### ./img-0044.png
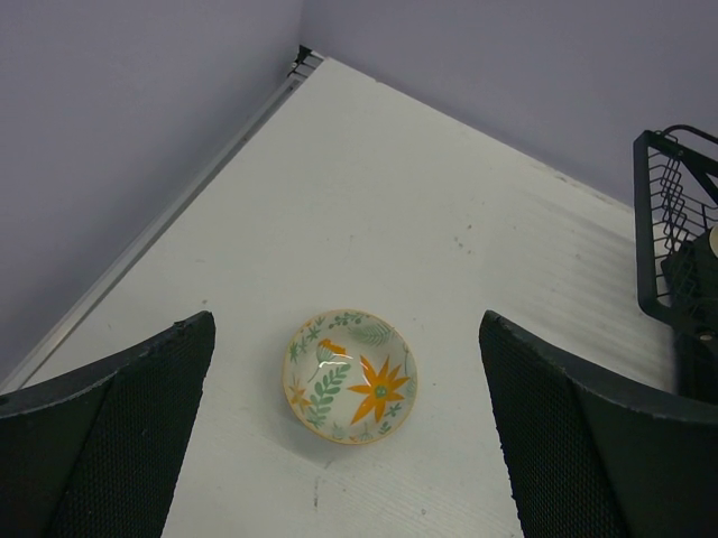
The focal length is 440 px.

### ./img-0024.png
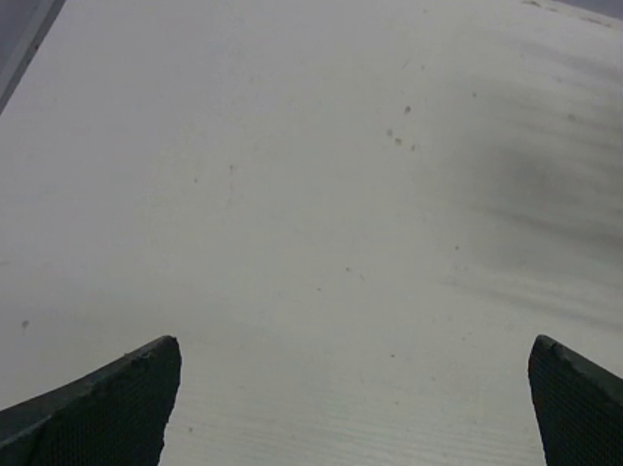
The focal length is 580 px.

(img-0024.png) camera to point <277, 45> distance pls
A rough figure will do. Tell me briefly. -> It's roughly 53 cm from the lens.
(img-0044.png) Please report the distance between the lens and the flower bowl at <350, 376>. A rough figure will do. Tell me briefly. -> About 43 cm.
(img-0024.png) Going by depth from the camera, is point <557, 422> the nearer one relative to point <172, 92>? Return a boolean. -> true
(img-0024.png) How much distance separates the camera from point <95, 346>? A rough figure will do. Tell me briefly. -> The camera is 39 cm from point <95, 346>.
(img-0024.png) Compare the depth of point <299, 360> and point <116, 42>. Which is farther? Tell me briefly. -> I think point <116, 42>.
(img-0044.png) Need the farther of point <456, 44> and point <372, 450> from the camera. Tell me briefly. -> point <456, 44>
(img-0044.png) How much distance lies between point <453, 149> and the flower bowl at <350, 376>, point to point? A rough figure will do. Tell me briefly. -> The distance is about 40 cm.
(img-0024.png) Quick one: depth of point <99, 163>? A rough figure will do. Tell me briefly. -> Roughly 46 cm.
